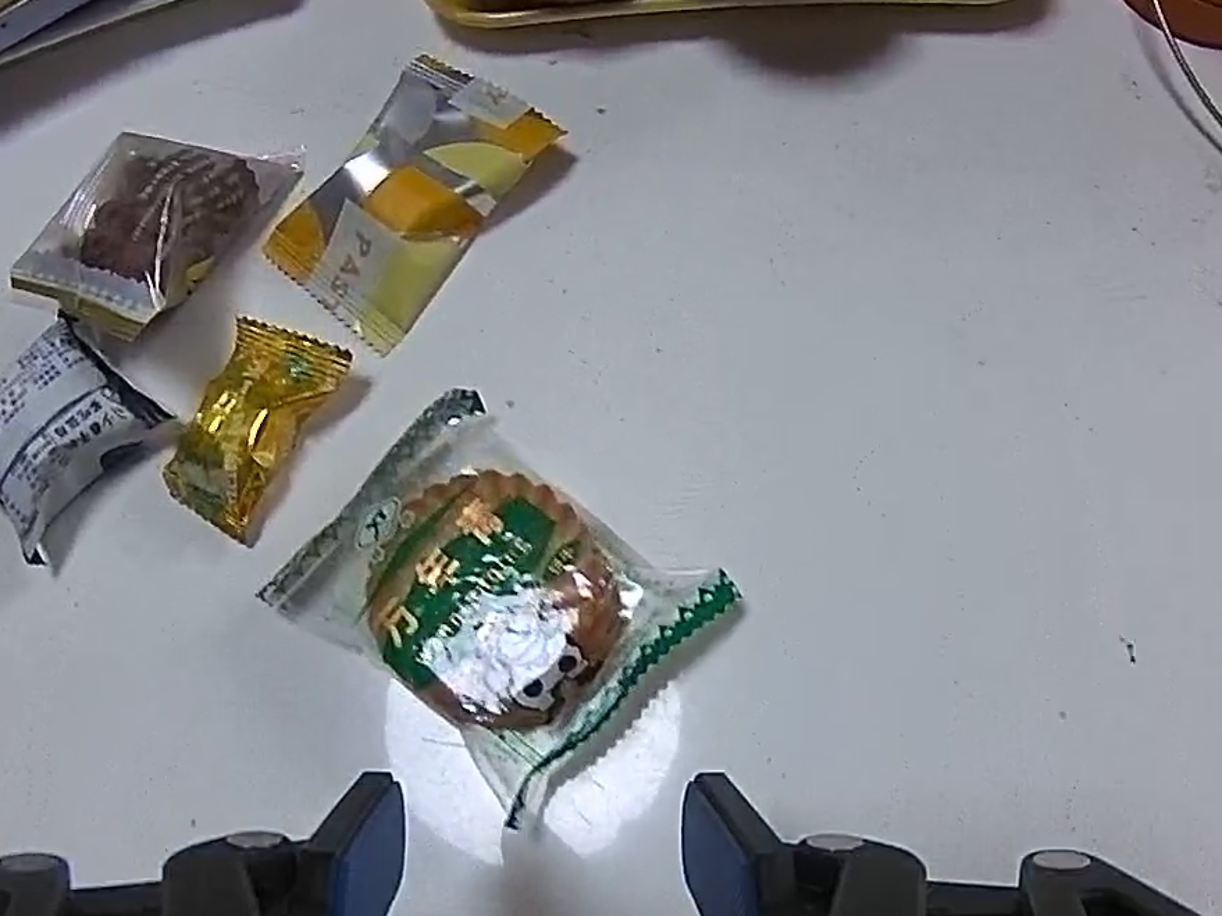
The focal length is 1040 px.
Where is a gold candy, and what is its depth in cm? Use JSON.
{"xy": [252, 424], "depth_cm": 23.7}
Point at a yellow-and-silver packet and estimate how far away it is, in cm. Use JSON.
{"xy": [405, 195], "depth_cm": 25.0}
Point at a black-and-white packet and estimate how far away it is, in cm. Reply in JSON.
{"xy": [53, 439], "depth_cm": 23.8}
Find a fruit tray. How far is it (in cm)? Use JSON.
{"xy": [734, 3], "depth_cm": 25.6}
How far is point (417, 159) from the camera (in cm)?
25.2
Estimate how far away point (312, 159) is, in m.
0.281
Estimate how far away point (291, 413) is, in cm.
24.5
